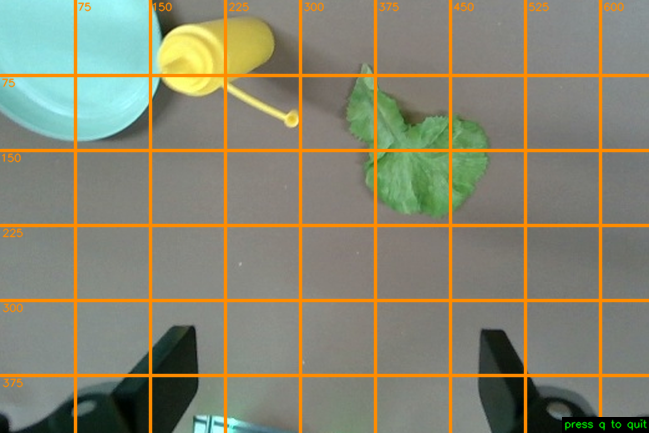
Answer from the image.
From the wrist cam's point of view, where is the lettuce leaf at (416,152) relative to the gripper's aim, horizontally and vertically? Right: 5.5cm and up: 3.5cm
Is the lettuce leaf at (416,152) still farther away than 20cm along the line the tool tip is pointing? Yes
